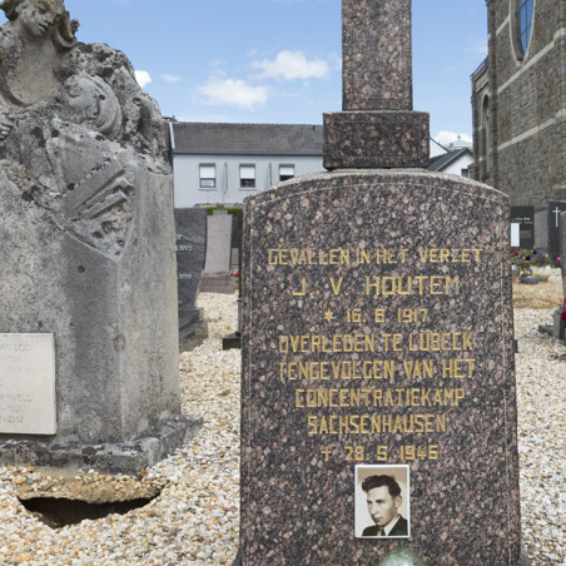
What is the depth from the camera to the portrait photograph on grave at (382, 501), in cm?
261.9
